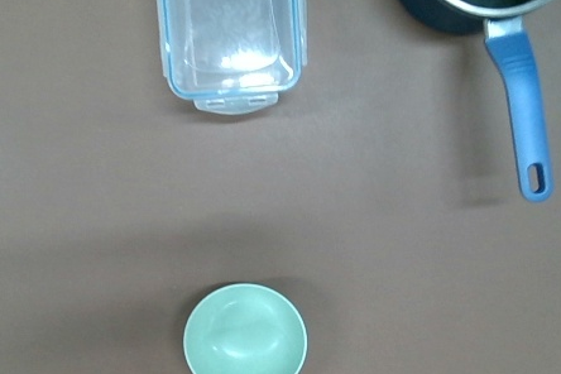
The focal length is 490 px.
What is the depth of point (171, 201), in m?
0.556
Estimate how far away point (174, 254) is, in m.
0.566
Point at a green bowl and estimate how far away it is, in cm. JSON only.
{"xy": [244, 334], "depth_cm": 57.3}
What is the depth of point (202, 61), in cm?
50.4
